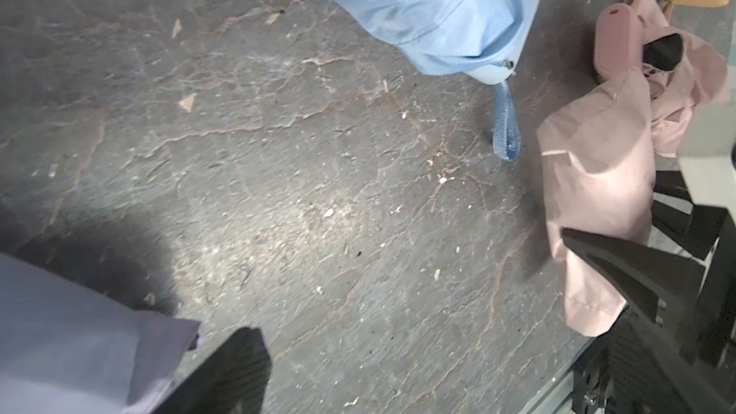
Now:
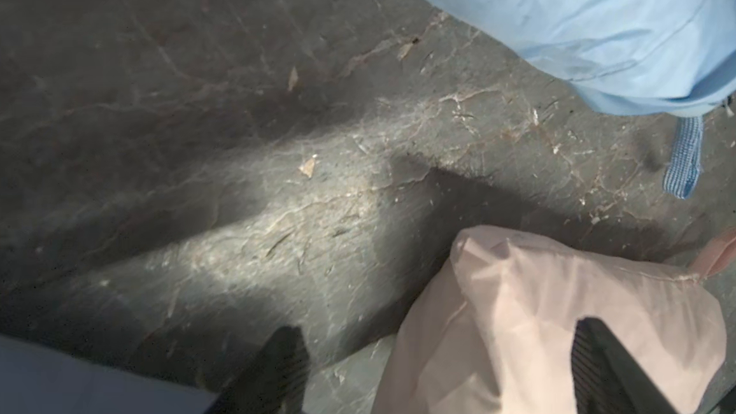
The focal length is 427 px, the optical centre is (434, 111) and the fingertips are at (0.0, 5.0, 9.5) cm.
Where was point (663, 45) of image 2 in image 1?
[453, 13]
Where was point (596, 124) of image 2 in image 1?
[437, 98]
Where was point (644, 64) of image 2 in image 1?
[443, 26]
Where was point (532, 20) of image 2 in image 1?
out of view
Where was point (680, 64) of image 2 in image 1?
[469, 28]
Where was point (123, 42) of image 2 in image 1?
out of view
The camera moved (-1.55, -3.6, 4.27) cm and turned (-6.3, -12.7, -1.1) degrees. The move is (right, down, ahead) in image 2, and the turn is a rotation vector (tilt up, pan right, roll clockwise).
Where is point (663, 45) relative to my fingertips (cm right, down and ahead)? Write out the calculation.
Same point in image 1: (453, 13)
Lens distortion: small
Without the rotation = (453, 13) rotated by (6.3, 12.7, 1.1) degrees = (555, -41)
Disparity in x = 555 - 663 = -108 px
Pixels from centre = 555 - 434 = 121 px
Depth = (focal length * move right - pixels from centre * move ahead) / disparity = (427 * (-1.55) - 121 * 4.27) / (-108) = (-661.85 - 516.67) / (-108) = -1178.52 / (-108) = 10.9 cm
Right of the camera = (x - centre x) * depth / focal length = (663 - 434) * 10.9 / 427 = 5.8 cm
Down from the camera = (y - centre y) * depth / focal length = (45 - 111) * 10.9 / 427 = -1.7 cm
From the fingertips = (right, down, depth) - fingertips = (5.8, -1.7, 10.9) - (0.0, 5.0, 9.5) = (5.8, -6.7, 1.4) cm
If I closed now, would that point be between the fingertips? no
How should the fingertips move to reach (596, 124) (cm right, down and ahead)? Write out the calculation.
Same point in image 1: (437, 98)
Lens distortion: small
Without the rotation = (437, 98) rotated by (6.3, 12.7, 1.1) degrees = (535, 50)
Disparity in y = 50 - 124 = -74 px
Pixels from centre = 50 - 111 = -61 px
Depth = (focal length * move down - pixels from centre * move ahead) / disparity = (427 * (-3.6) - (-61) * 4.27) / (-74) = (-1537.2 - (-260.47)) / (-74) = -1276.73 / (-74) = 17.3 cm
Right of the camera = (x - centre x) * depth / focal length = (596 - 434) * 17.3 / 427 = 6.6 cm
Down from the camera = (y - centre y) * depth / focal length = (124 - 111) * 17.3 / 427 = 0.5 cm
From the fingertips = (right, down, depth) - fingertips = (6.6, 0.5, 17.3) - (0.0, 5.0, 9.5) = (6.6, -4.5, 7.8) cm
If I closed now, would that point be between the fingertips? no
